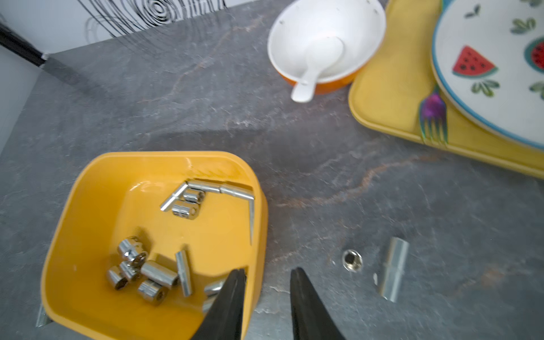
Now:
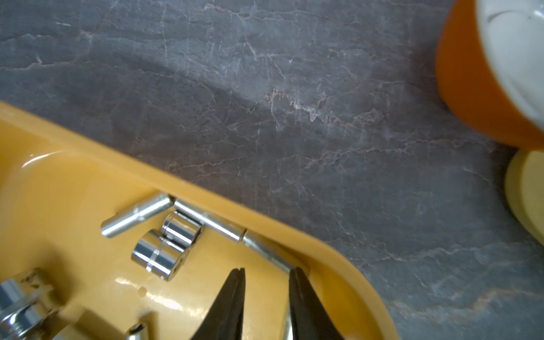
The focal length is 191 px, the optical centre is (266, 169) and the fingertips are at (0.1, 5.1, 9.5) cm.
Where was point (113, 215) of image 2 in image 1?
[164, 200]
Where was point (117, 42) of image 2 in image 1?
[159, 131]
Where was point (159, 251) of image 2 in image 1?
[183, 206]
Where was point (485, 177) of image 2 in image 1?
[345, 113]
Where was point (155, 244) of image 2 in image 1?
[181, 204]
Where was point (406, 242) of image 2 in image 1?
[310, 164]
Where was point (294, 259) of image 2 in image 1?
[244, 189]
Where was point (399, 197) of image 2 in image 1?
[299, 142]
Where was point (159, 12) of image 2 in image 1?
[174, 112]
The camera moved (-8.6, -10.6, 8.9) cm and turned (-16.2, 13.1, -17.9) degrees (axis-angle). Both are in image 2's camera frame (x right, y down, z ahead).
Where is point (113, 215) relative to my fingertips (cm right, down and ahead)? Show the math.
Same point in image 1: (164, 200)
Lens distortion: small
With the camera's turn undone = (164, 200) rotated by (16.2, -13.1, 17.9) degrees = (100, 100)
Shift in y = 100 - 215 = -115 px
Pixels from centre = 100 - 169 = -69 px
Depth = (focal length * move down - pixels from centre * move ahead) / shift = (191 * (-10.6) - (-69) * 8.9) / (-115) = (-2024.6 - (-614.1)) / (-115) = -1410.5 / (-115) = 12.3 cm
Right of the camera ≈ -9.9 cm
Down from the camera ≈ 2.8 cm
From the fingertips = (right, down, depth) - fingertips = (-9.9, 2.8, 12.3) - (0.1, 5.1, 9.5) = (-10.0, -2.3, 2.8) cm
Would the fingertips close on that exact spot? no
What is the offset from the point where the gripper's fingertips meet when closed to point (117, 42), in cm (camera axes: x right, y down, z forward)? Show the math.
Same point in image 1: (159, 131)
Lens distortion: small
With the camera's turn undone = (159, 131) rotated by (16.2, -13.1, 17.9) degrees = (104, 4)
Shift in y = 4 - 42 = -38 px
Pixels from centre = 4 - 169 = -165 px
Depth = (focal length * move down - pixels from centre * move ahead) / shift = (191 * (-10.6) - (-165) * 8.9) / (-38) = (-2024.6 - (-1468.5)) / (-38) = -556.1 / (-38) = 14.6 cm
Right of the camera ≈ -11.4 cm
Down from the camera ≈ -9.1 cm
From the fingertips = (right, down, depth) - fingertips = (-11.4, -9.1, 14.6) - (0.1, 5.1, 9.5) = (-11.5, -14.2, 5.1) cm
Would the fingertips close on that exact spot? no
